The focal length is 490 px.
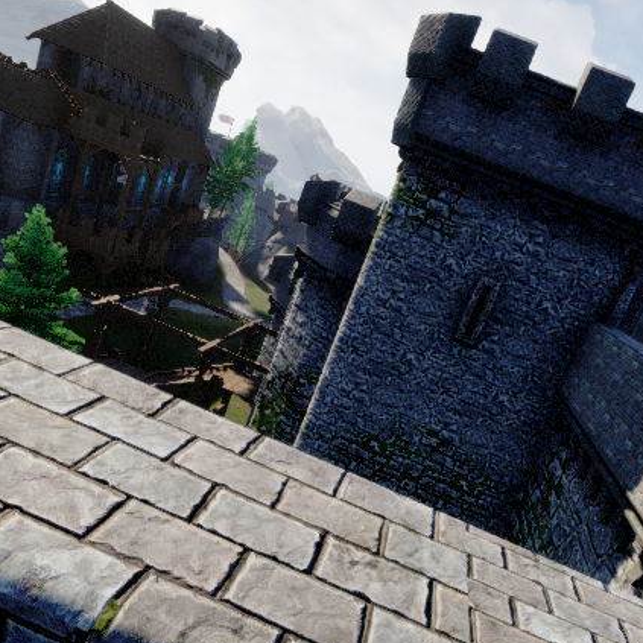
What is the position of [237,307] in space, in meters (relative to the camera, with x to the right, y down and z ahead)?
(-9.53, -1.72, 59.82)

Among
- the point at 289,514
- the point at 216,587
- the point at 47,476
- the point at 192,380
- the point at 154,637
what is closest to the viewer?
the point at 154,637

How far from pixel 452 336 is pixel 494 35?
365 inches

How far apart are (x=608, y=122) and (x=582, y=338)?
262 inches

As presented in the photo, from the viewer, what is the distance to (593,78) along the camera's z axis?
507 inches

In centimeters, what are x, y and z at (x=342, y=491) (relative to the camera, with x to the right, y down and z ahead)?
(9, 64, 184)

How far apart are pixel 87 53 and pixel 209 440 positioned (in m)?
53.0

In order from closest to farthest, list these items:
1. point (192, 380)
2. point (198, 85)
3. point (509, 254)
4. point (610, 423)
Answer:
point (610, 423)
point (509, 254)
point (192, 380)
point (198, 85)

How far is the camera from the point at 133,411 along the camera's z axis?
1.92m

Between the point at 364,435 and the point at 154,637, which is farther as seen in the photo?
the point at 364,435

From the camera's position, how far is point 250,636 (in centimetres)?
120

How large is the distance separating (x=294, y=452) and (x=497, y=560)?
2.86 feet

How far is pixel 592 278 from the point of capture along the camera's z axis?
14.8 metres

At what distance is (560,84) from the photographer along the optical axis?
1358 centimetres

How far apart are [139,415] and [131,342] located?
39.0m

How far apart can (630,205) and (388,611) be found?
1600 cm

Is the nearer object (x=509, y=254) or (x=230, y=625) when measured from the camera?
(x=230, y=625)

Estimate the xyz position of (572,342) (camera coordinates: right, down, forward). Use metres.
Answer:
(8.43, 0.71, 15.32)

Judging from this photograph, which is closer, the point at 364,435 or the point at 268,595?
the point at 268,595

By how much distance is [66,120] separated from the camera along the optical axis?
4041 cm

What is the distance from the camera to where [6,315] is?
24.9 meters

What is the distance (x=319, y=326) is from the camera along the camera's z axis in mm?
22164

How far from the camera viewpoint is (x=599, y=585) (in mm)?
1775
